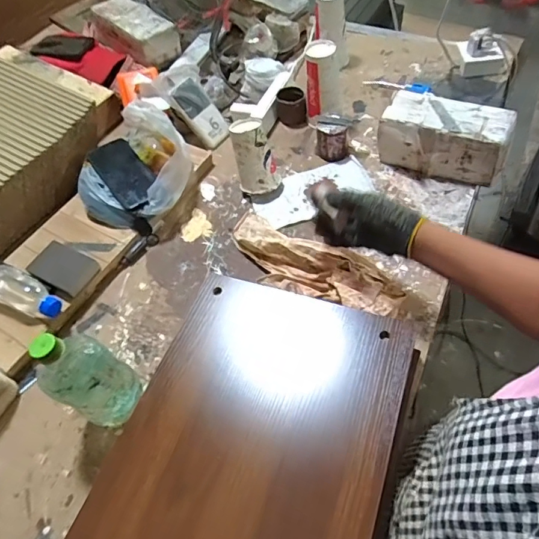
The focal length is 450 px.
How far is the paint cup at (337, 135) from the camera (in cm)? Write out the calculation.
Edge pixels: (334, 114), (334, 162)
True size ≈ 9.5 cm
Size in the image = 162 - 114 = 48 px
Depth = focal length * true size / size in the image = 450 * 9.5 / 48 = 89.1 cm
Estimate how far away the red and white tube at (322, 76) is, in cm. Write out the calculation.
Edge pixels: (311, 42), (313, 123)
True size ≈ 16.8 cm
Size in the image = sqrt((313 - 311)^2 + (123 - 42)^2) = 81 px
Depth = focal length * true size / size in the image = 450 * 16.8 / 81 = 93.3 cm
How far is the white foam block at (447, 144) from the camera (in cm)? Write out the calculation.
Edge pixels: (378, 124), (507, 151)
True size ≈ 24.4 cm
Size in the image = sqrt((507 - 378)^2 + (151 - 124)^2) = 132 px
Depth = focal length * true size / size in the image = 450 * 24.4 / 132 = 83.2 cm
